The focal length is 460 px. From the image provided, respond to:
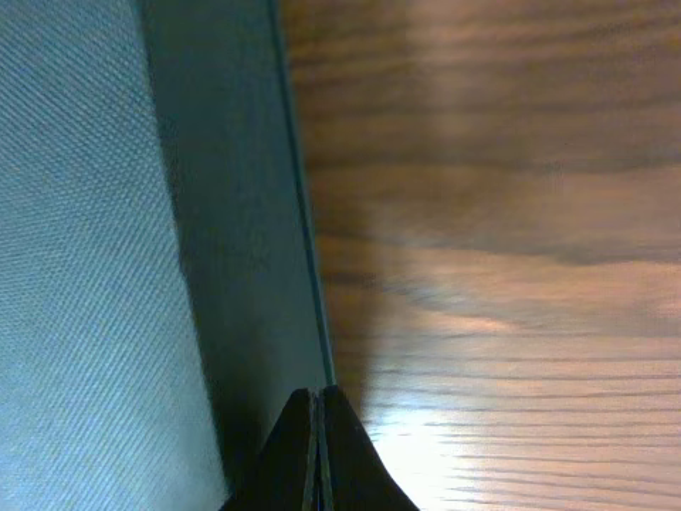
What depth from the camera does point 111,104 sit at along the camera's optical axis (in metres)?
0.075

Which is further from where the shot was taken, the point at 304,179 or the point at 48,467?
the point at 304,179

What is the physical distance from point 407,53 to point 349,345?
0.092 metres

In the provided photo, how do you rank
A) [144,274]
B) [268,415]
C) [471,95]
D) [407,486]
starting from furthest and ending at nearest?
[407,486] > [471,95] > [268,415] > [144,274]

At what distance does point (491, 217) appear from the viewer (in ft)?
0.455

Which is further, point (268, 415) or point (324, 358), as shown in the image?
point (324, 358)

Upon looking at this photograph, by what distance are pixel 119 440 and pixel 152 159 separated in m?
0.056

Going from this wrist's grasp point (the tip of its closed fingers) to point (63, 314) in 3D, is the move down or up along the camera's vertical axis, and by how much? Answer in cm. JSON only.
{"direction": "up", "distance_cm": 2.3}

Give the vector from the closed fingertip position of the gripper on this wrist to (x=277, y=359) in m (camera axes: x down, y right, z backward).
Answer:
(-0.009, -0.009, -0.017)

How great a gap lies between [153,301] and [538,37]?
0.122 metres

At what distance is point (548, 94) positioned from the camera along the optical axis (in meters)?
0.131

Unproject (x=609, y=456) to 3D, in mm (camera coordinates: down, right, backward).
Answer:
(60, 80, -143)

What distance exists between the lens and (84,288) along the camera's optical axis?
0.272ft

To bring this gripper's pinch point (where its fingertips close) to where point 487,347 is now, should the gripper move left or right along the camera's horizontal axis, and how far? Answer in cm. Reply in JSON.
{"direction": "right", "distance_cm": 5.1}

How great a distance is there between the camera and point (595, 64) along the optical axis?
128mm

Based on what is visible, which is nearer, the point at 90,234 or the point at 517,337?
the point at 90,234

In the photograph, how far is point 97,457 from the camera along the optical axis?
0.299ft

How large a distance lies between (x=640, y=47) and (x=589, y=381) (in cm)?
9.4

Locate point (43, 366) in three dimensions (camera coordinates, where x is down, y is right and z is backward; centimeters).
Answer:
(2.3, -6.0, -8.9)

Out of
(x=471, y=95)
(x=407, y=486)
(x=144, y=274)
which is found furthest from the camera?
(x=407, y=486)

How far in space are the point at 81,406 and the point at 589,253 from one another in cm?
13.5

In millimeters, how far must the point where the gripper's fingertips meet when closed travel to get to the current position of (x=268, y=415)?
13

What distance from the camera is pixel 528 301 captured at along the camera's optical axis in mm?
140

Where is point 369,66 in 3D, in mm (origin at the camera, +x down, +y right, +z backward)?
(-57, 8, -138)

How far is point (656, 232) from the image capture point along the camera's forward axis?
0.132m

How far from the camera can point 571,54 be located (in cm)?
12.9

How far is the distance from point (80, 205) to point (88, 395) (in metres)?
0.038
